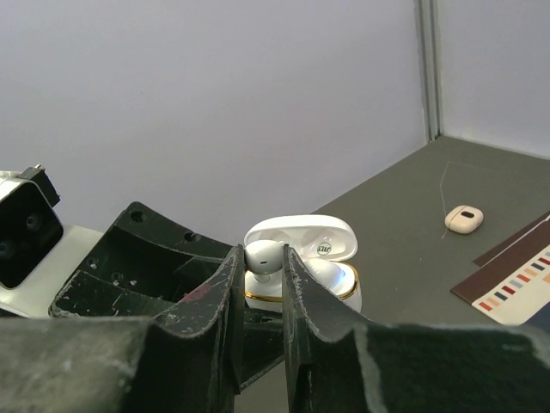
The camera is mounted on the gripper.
the charging case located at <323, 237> side-to-side offset from the gripper axis = Right 2.5 centimetres.
finger-to-pale earbud located at <264, 253> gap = 1.0 centimetres.
